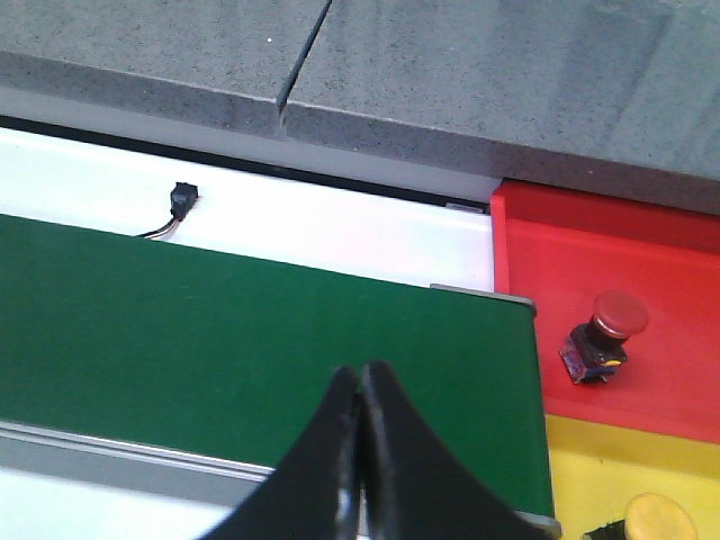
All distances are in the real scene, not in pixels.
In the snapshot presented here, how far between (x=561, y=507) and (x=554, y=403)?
0.221 feet

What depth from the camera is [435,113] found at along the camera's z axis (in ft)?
1.685

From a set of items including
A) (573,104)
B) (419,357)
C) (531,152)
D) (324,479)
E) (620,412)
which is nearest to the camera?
(324,479)

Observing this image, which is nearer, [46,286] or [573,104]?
[46,286]

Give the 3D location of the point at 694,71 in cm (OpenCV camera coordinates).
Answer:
(38.5, -21.2, 63.7)

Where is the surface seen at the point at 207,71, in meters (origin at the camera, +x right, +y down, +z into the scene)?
(-0.139, -0.173, 0.519)

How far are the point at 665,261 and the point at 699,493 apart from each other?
0.236 m

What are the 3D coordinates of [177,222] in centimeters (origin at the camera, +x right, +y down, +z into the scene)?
(-16.6, -3.2, 51.3)

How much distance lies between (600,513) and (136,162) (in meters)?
0.508

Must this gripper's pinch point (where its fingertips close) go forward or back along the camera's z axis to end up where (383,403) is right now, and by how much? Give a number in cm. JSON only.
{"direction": "back", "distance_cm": 2.1}

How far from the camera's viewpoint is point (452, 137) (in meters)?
0.500

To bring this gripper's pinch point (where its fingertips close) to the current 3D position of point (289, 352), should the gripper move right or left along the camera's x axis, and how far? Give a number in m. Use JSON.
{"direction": "left", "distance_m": 0.046}

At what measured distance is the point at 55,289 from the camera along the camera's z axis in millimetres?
366

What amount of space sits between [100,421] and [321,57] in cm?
39.9

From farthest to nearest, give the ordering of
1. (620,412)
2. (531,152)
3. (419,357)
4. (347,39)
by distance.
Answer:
(347,39), (531,152), (620,412), (419,357)

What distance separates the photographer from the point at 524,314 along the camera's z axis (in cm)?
39.7

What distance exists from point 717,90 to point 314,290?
0.520m

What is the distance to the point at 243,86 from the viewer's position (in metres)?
0.509

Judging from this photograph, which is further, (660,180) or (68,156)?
(68,156)

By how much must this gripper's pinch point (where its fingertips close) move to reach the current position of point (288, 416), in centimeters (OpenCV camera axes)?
(-4.3, 6.2, 20.9)

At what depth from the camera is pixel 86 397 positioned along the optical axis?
0.319 m

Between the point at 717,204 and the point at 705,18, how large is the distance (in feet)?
1.305

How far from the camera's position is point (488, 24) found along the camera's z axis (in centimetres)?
66.1

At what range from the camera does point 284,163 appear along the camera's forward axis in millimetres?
572

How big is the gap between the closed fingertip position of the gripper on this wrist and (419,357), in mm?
251

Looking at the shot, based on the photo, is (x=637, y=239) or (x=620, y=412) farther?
(x=637, y=239)

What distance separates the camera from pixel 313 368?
0.349 meters
